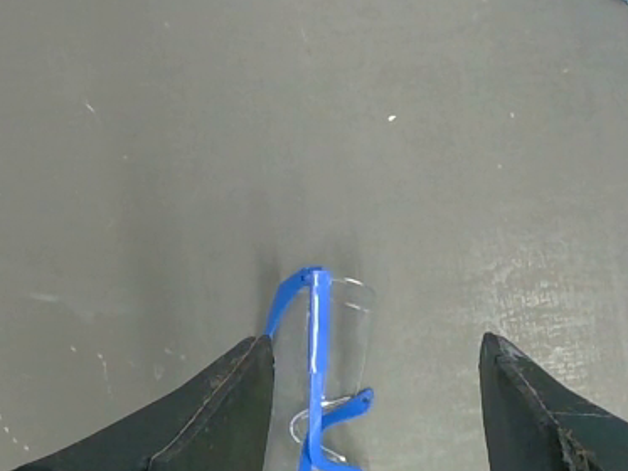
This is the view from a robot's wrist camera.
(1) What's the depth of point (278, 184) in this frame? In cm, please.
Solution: 32.4 centimeters
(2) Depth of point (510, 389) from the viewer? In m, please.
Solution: 0.108 meters
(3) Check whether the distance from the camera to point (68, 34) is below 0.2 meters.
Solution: No
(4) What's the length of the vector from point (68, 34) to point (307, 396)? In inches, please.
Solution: 8.1 inches
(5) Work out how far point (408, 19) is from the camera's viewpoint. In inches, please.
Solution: 13.3 inches
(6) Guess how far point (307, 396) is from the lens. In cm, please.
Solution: 31.4 centimeters
